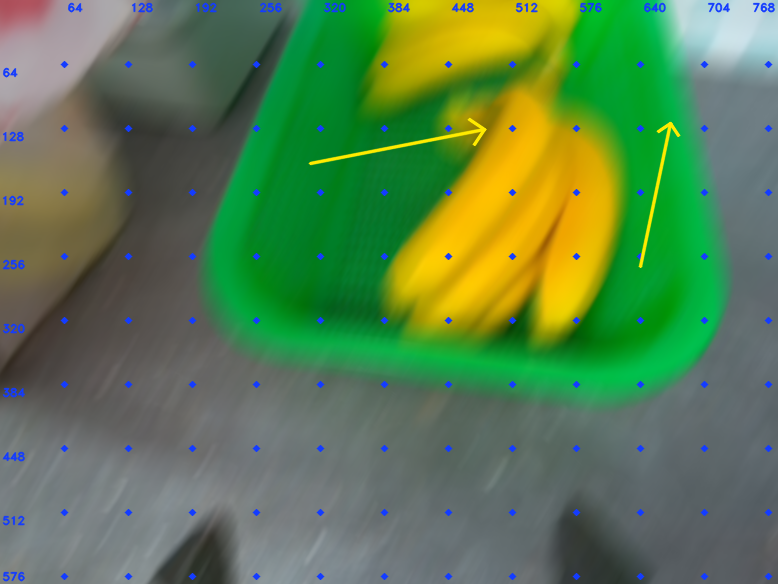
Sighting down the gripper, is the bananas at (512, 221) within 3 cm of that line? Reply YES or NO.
NO
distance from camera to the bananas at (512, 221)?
27.7 cm
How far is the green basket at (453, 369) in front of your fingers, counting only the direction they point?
12.5 cm
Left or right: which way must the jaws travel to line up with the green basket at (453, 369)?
right
